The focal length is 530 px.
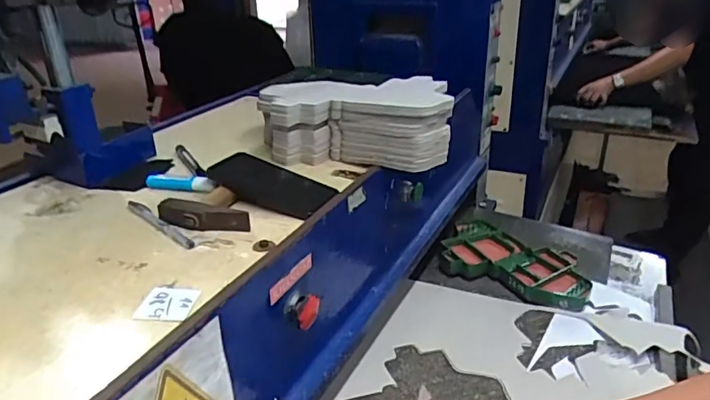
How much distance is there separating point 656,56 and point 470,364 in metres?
1.563

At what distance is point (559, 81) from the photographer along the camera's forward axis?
207.9 centimetres

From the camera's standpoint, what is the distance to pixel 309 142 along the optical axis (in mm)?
761

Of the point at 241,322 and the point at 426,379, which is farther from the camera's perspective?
the point at 426,379

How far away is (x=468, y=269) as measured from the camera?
3.302 ft

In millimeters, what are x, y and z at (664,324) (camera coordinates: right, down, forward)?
(535, 216, 910)

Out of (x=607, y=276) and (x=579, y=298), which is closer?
(x=579, y=298)

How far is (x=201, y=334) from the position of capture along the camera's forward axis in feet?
1.448

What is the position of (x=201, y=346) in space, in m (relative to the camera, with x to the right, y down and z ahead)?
(-0.130, 0.124, 0.446)

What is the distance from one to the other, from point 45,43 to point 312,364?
514 millimetres

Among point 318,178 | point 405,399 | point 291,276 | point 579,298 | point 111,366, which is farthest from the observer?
point 579,298

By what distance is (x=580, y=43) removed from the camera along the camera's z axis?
2.476m

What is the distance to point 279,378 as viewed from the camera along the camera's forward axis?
0.610 meters

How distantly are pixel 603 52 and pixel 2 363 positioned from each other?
2612mm

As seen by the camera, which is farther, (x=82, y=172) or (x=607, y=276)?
(x=607, y=276)

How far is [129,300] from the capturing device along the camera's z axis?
0.487m

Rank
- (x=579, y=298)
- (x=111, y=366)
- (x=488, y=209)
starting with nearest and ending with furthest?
1. (x=111, y=366)
2. (x=579, y=298)
3. (x=488, y=209)

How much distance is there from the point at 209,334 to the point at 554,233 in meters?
0.923

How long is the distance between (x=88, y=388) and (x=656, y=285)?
3.371 ft

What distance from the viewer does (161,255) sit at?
0.552 m

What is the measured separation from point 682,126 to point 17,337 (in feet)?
6.502

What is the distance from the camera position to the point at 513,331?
0.891m

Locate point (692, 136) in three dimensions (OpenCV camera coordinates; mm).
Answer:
(1145, -216, 1782)
